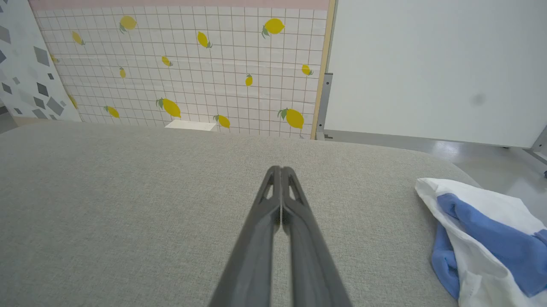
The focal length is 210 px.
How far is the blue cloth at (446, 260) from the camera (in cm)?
20.1
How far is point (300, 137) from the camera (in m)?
0.980
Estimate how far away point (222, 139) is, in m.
0.436
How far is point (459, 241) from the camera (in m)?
0.217
